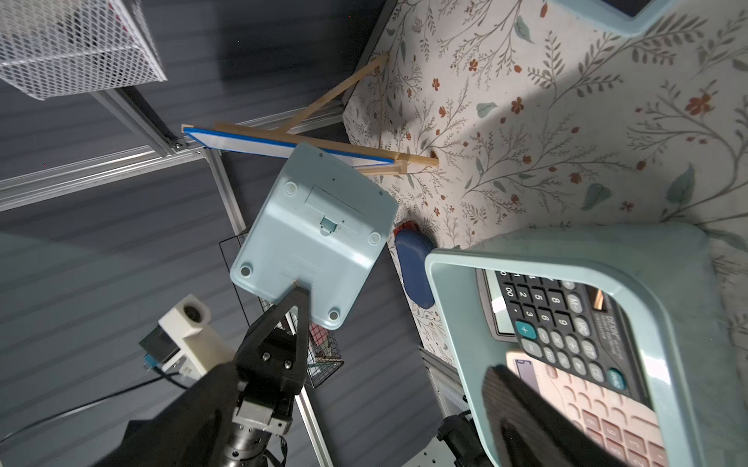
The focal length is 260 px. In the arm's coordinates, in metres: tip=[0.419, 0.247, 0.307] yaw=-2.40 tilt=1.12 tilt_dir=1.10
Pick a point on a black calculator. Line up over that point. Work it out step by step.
Black calculator: pixel (570, 323)
Spot straight below the gripper: (728, 162)
Gap right in the picture: about 0.014 m, ignoring height (the point only appears left of the landing spot because of the viewpoint)
Gap up in the picture: about -0.132 m
Picture right, in the arm's axes = (cos(yaw), sin(yaw)) = (cos(-2.40), sin(-2.40)) = (-0.737, -0.675)
Picture up, in the arm's axes = (-sin(yaw), cos(yaw)) = (0.675, -0.737)
Move = gap right * picture right + gap up * picture up = 0.014 * (-0.737, -0.675) + (-0.132) * (0.675, -0.737) = (-0.099, 0.088) m
Goal = tip + move = (0.419, 0.247) + (-0.099, 0.088) = (0.320, 0.335) m
Distance to move = sqrt((-0.099)^2 + 0.088^2) = 0.132 m
Lined up before the move (within 0.02 m)? 0.132 >= 0.02, so no
